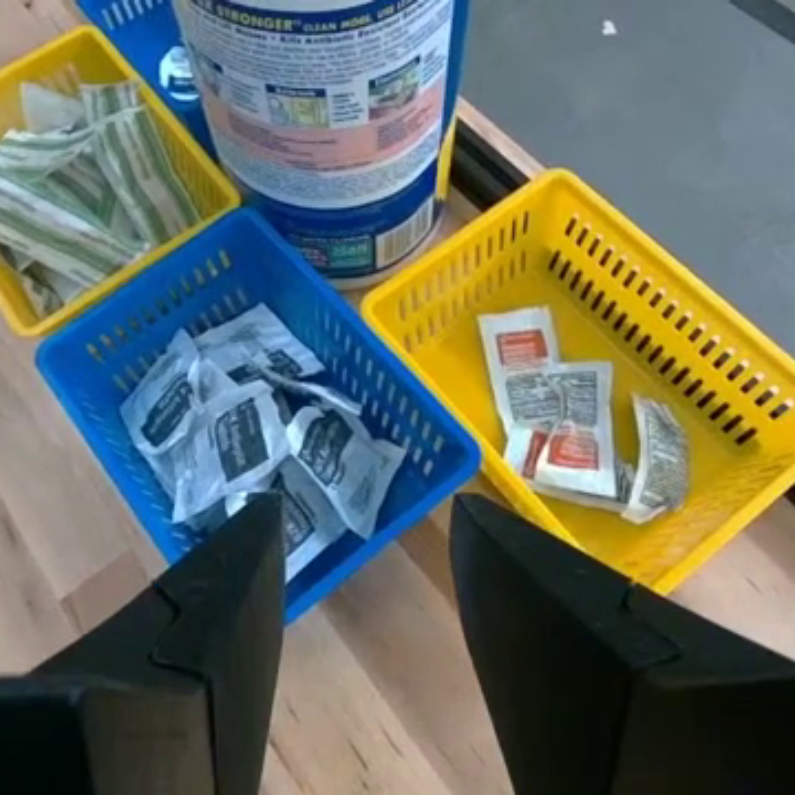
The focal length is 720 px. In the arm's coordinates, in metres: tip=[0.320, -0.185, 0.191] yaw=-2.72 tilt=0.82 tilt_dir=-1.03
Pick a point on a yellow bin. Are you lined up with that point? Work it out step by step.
Yellow bin: pixel (553, 252)
Spot straight below the gripper: (399, 659)
Gap right in the image ≈ 0.081 m
Gap up in the image ≈ 0.176 m
Image right, in the arm's axes = (cos(yaw), sin(yaw)) = (cos(-2.72), sin(-2.72)) = (-0.912, -0.409)
Image up, in the arm's axes = (-sin(yaw), cos(yaw)) = (0.409, -0.912)
Move = gap right × image right + gap up × image up = 0.081 × (-0.912, -0.409) + 0.176 × (0.409, -0.912) = (-0.002, -0.194) m
Goal = tip + move = (0.320, -0.185) + (-0.002, -0.194) = (0.318, -0.379) m
Distance to move = √((-0.002)² + (-0.194)²) = 0.194 m
Lined up (within 0.02 m)? 0.194 ≥ 0.02, so no
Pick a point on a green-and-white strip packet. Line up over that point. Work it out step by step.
Green-and-white strip packet: pixel (131, 153)
Spot straight below the gripper: (399, 659)
Gap right in the image ≈ -0.116 m
Gap up in the image ≈ 0.226 m
Image right, in the arm's axes = (cos(yaw), sin(yaw)) = (cos(-2.72), sin(-2.72)) = (-0.912, -0.409)
Image up, in the arm's axes = (-sin(yaw), cos(yaw)) = (0.409, -0.912)
Move = gap right × image right + gap up × image up = -0.116 × (-0.912, -0.409) + 0.226 × (0.409, -0.912) = (0.198, -0.159) m
Goal = tip + move = (0.320, -0.185) + (0.198, -0.159) = (0.518, -0.344) m
Distance to move = √(0.198² + (-0.159)²) = 0.254 m
Lined up already (within 0.02 m)? 0.254 ≥ 0.02, so no
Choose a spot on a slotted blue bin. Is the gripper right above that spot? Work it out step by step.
Slotted blue bin: pixel (235, 272)
Spot straight below the gripper: (399, 659)
Gap right in the image ≈ -0.066 m
Gap up in the image ≈ 0.166 m
Image right, in the arm's axes = (cos(yaw), sin(yaw)) = (cos(-2.72), sin(-2.72)) = (-0.912, -0.409)
Image up, in the arm's axes = (-sin(yaw), cos(yaw)) = (0.409, -0.912)
Move = gap right × image right + gap up × image up = -0.066 × (-0.912, -0.409) + 0.166 × (0.409, -0.912) = (0.128, -0.124) m
Goal = tip + move = (0.320, -0.185) + (0.128, -0.124) = (0.448, -0.309) m
Distance to move = √(0.128² + (-0.124)²) = 0.178 m
Lined up (within 0.02 m)? 0.178 ≥ 0.02, so no
